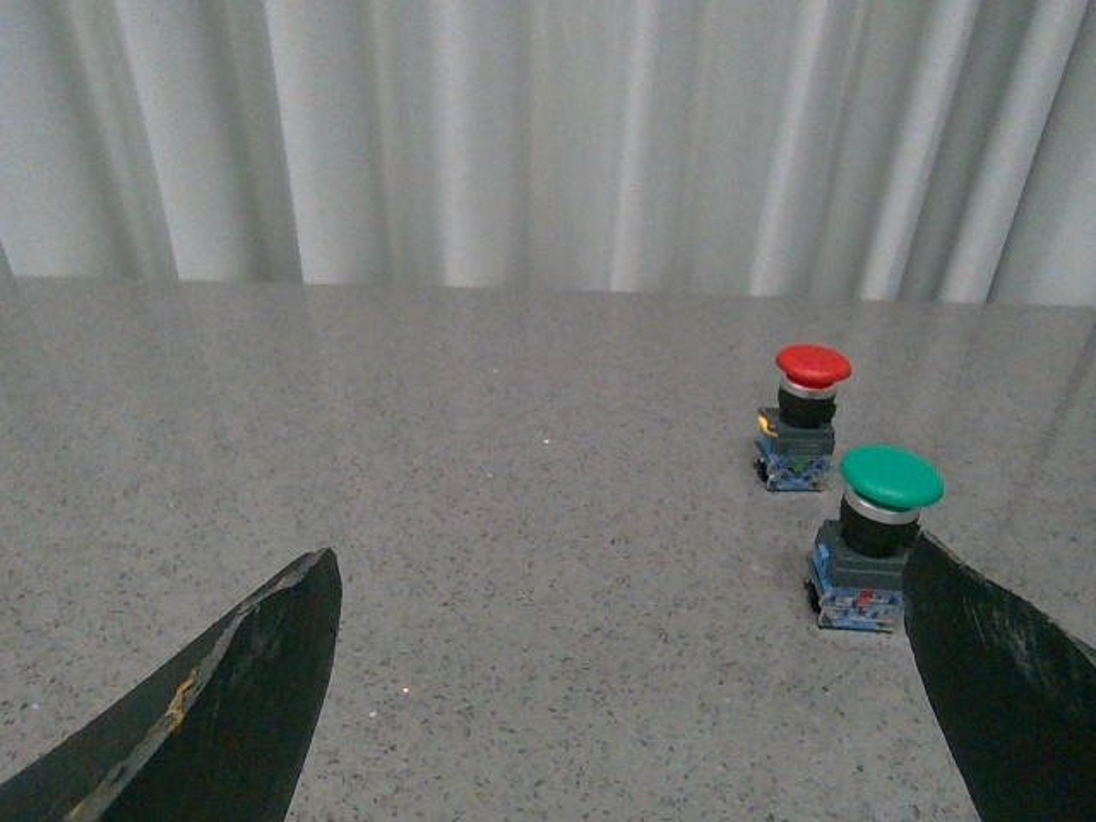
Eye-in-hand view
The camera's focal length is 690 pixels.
Please work out how wide the red button at pixel (x=812, y=367) is. Tell me briefly. -> Close to 3.5 centimeters.
Which is at a greater distance from the camera, the red button at pixel (x=812, y=367) or the green button at pixel (x=893, y=478)? Tell me briefly. -> The red button is deeper.
